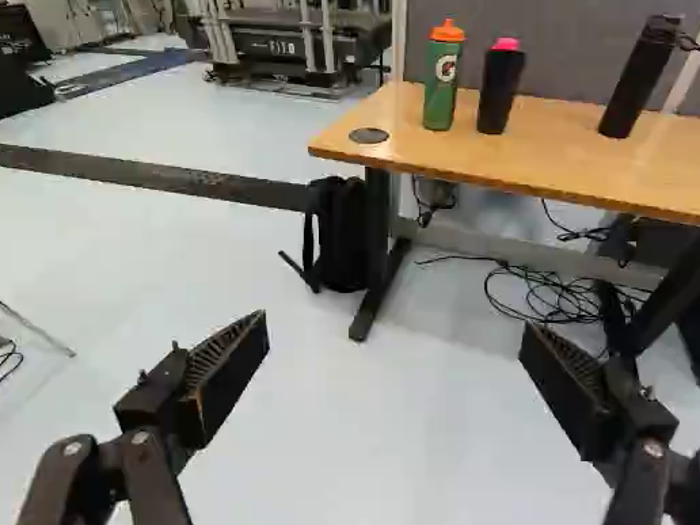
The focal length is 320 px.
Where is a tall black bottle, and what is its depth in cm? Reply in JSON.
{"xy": [636, 79], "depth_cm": 70.5}
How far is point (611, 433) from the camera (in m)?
0.111
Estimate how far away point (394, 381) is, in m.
1.035
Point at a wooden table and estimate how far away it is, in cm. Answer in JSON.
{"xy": [585, 178], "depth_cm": 62.4}
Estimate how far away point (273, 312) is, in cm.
124.1
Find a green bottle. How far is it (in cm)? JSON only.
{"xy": [441, 83], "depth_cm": 71.3}
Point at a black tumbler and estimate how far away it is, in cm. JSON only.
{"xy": [498, 92], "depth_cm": 71.2}
